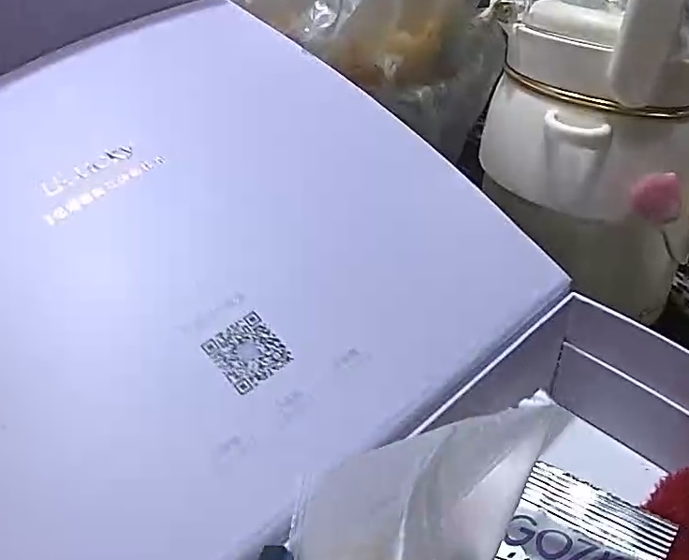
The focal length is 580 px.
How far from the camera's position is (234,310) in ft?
0.527

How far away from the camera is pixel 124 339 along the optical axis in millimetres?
149

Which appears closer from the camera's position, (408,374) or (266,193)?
(408,374)

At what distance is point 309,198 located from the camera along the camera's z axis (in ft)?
0.625

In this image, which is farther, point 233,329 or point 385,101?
point 385,101

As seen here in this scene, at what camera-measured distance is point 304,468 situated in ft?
0.457

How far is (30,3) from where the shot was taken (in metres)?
0.199

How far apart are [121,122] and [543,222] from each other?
0.161 meters

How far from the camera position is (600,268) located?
0.686ft

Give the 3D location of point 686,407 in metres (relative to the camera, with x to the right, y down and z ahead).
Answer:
(0.121, 0.039, 0.174)

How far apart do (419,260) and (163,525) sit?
11.2 centimetres

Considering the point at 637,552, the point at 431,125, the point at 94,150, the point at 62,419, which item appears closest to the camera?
the point at 637,552

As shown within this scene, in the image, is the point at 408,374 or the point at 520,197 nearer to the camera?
the point at 408,374

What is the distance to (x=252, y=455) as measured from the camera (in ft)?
0.454

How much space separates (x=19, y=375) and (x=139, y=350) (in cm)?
3.5

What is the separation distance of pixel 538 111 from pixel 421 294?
86 mm

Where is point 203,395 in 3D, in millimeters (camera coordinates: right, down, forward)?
(-37, 29, 144)

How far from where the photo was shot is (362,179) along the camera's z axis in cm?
20.1

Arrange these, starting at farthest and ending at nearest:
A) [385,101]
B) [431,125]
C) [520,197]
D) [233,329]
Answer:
[431,125]
[385,101]
[520,197]
[233,329]

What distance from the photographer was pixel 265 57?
9.19 inches

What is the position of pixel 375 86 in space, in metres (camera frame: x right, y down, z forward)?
(0.015, -0.101, 0.286)

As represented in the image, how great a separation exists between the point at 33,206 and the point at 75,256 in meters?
0.028

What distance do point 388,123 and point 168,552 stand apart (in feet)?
0.564
